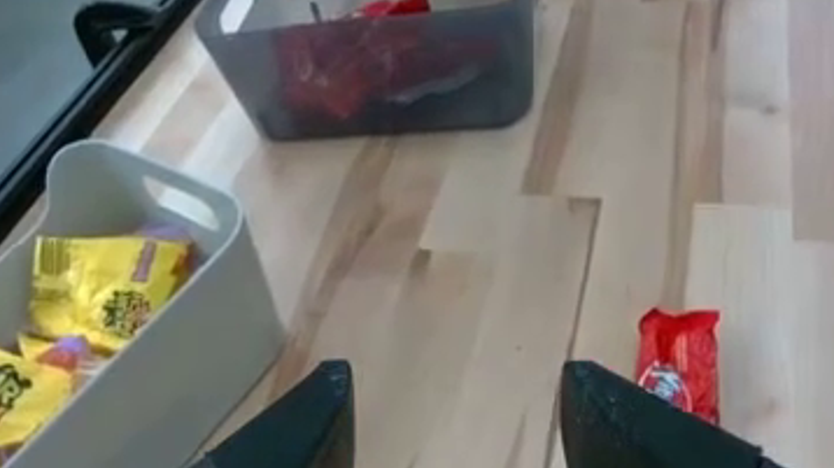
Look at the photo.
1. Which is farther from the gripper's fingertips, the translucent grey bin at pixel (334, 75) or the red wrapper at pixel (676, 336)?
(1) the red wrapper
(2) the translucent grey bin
(2) the translucent grey bin
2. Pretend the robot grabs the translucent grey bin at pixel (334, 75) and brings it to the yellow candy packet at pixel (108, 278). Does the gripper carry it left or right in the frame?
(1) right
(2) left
(2) left
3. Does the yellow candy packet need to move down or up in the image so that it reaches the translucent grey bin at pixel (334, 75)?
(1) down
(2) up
(2) up
